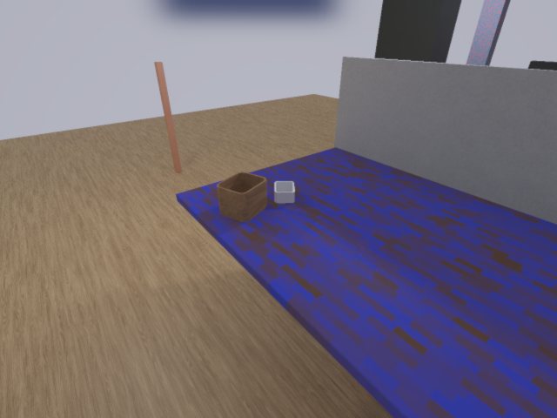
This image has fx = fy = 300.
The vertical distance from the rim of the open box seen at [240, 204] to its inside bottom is 9.1 cm.
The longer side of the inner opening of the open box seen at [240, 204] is 12.2 cm.
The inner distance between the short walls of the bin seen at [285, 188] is 8.0 cm.
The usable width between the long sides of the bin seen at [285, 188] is 5.9 cm.
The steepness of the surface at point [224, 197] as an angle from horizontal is 90°.
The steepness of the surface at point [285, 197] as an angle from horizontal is 88°.
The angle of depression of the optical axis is 30°.
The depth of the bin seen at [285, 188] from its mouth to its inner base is 3.5 cm.
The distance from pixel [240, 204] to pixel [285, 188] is 24.8 cm.
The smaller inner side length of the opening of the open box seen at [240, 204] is 10.3 cm.
